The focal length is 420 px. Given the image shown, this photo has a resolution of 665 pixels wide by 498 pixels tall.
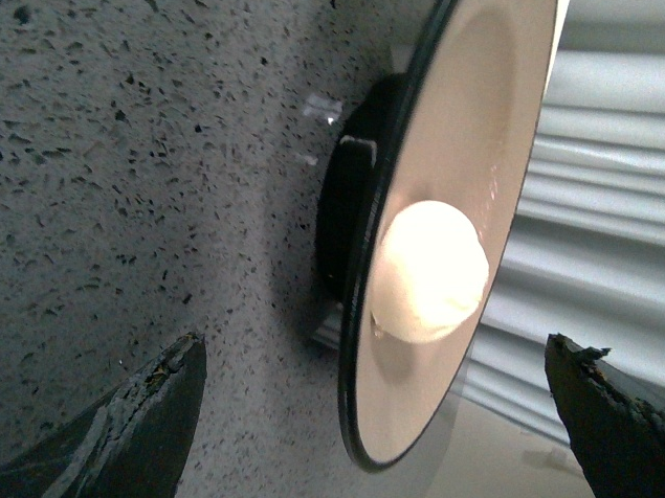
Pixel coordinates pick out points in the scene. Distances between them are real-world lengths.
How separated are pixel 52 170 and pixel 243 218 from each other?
0.182 feet

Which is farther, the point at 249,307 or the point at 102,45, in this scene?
the point at 249,307

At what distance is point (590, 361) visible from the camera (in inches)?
3.39

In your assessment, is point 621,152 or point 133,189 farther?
point 621,152

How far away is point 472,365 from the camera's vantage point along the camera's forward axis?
0.72 meters

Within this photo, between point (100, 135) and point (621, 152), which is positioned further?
point (621, 152)

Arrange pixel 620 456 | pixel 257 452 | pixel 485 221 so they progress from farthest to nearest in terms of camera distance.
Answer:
1. pixel 485 221
2. pixel 257 452
3. pixel 620 456

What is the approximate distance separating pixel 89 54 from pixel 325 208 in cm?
9.7

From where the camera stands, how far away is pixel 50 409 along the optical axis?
0.09 meters

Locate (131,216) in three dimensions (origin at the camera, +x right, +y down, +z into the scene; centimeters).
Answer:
(-4.6, -0.7, 9.5)

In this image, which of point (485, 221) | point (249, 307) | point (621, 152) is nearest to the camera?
point (249, 307)

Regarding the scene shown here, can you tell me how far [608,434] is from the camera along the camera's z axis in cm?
7.9

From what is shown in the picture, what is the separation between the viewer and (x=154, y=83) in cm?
9.1

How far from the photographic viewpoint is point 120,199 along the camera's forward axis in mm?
91

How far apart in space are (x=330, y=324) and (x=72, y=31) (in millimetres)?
151

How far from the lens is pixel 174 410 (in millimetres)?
82

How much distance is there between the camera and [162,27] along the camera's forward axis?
9.0 cm

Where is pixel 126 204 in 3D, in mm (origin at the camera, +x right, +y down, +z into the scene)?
(-46, -10, 93)

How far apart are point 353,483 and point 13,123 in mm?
306

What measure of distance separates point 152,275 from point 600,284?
24.10 inches

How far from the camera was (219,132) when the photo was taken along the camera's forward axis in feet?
0.36

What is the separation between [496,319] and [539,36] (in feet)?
1.80

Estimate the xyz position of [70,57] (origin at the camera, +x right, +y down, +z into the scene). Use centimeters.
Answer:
(-4.8, -3.5, 7.6)
